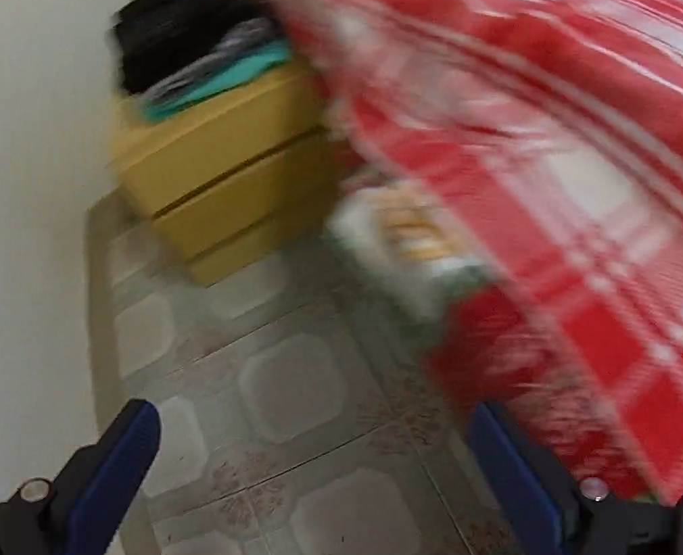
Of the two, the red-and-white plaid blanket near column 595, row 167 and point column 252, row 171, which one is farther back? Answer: Point column 252, row 171.
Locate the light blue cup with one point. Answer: I can't tell, because I don't see any light blue cup.
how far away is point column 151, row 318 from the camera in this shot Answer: 876 millimetres.
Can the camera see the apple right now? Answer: No.
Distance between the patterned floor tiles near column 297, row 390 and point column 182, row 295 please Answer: 370 millimetres.
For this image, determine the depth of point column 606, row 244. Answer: 126 millimetres.
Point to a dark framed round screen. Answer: I can't tell, because I don't see any dark framed round screen.
